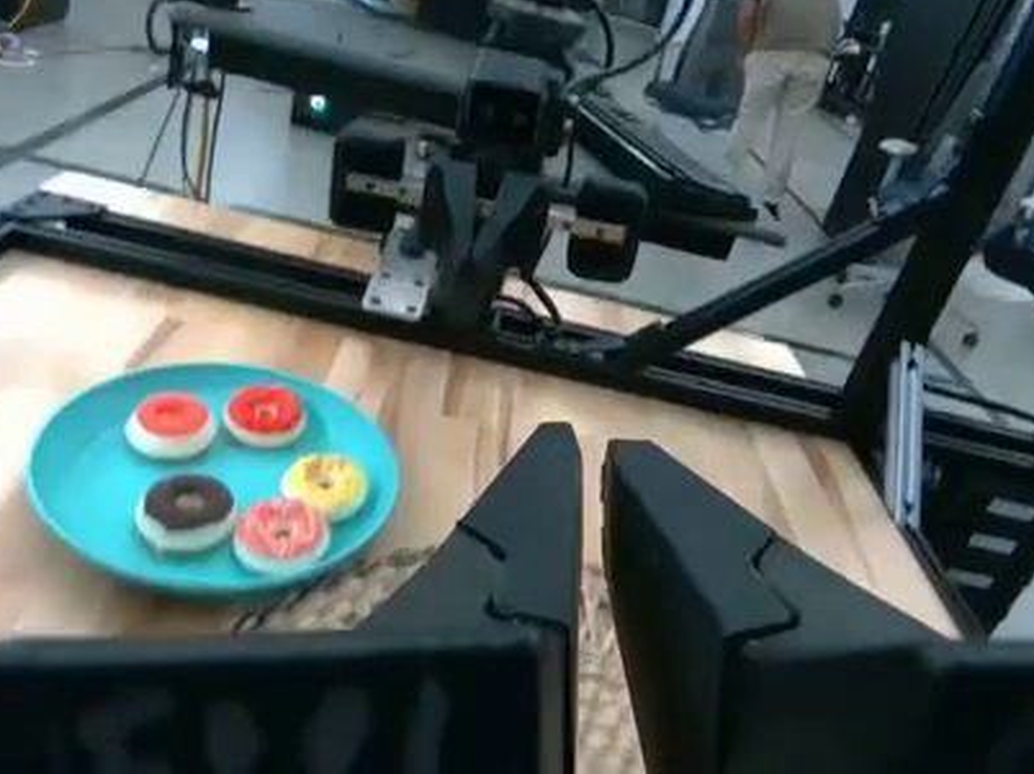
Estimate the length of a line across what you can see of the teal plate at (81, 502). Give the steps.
Physical size ≈ 19.5 cm
Edge pixels: (24, 479), (399, 479)
Apparent size = 399 - 24 = 375 px
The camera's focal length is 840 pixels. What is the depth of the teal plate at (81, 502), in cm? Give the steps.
Distance = focal length × physical size / apparent size = 840 × 19.5 / 375 = 43.7 cm
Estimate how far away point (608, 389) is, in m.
0.707
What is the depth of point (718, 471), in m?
0.639
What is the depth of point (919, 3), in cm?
336.6
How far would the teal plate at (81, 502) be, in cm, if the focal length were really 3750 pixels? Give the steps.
Distance = focal length × physical size / apparent size = 3750 × 19.5 / 375 = 195.0 cm
